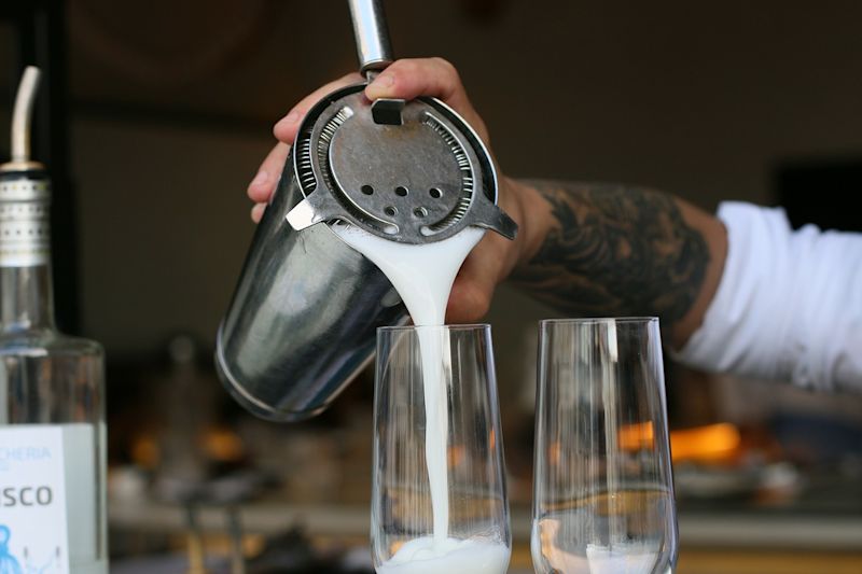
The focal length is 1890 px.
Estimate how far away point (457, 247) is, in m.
0.870
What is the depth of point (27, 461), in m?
0.910
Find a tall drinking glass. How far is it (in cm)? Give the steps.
Position in the image: (438, 455)
Edge pixels: (433, 327), (442, 571)
Apparent span = sqrt((442 - 433)^2 + (571 - 327)^2) = 244 px
Actual span: about 10.6 cm
Depth = focal length * actual span / apparent span = 1890 * 10.6 / 244 = 82.1 cm
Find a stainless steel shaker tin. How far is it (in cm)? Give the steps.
Position in the image: (300, 316)
Edge pixels: (278, 419), (291, 158)
Apparent span = sqrt((291 - 278)^2 + (419 - 158)^2) = 261 px
Actual span: about 12.8 cm
Depth = focal length * actual span / apparent span = 1890 * 12.8 / 261 = 92.7 cm
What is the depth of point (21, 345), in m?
0.947
